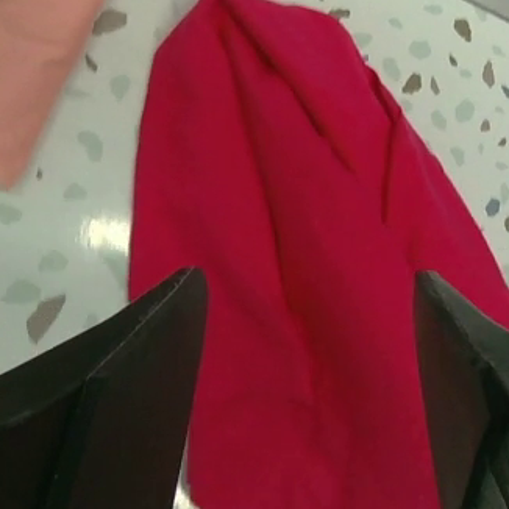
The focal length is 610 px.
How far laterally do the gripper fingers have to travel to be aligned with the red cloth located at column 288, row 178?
left by 23 mm

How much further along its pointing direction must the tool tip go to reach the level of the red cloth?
approximately 164 mm

